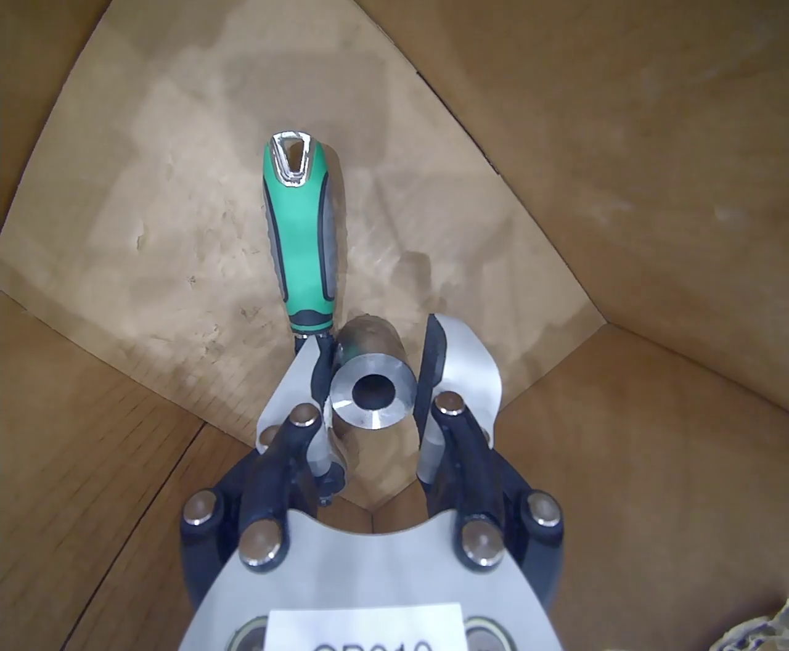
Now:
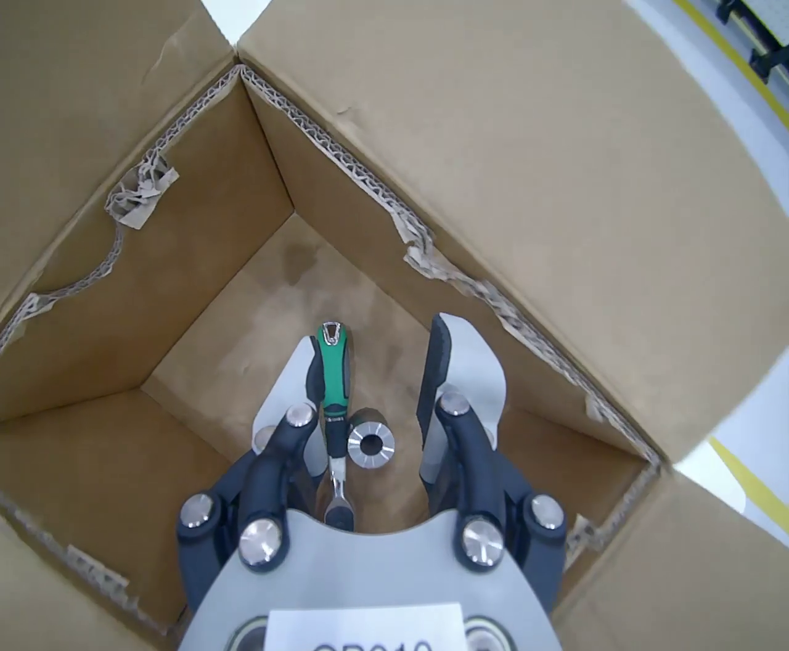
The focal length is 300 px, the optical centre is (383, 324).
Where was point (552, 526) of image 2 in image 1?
on the gripper
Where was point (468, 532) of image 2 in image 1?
on the gripper
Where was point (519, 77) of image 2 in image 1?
out of view
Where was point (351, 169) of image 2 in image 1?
out of view
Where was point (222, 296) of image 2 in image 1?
[66, 88]
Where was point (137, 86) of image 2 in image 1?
out of view
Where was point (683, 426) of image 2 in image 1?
out of view
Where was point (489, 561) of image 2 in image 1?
on the gripper
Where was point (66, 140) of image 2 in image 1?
out of view
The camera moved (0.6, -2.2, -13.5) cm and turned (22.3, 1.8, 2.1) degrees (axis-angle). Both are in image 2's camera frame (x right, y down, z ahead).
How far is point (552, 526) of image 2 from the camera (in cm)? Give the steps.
Match in image 1: it moves with the camera, so can't triangulate
Estimated depth ≈ 6.6 cm
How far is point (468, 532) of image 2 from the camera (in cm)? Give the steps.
Match in image 1: it moves with the camera, so can't triangulate
Estimated depth ≈ 5.8 cm
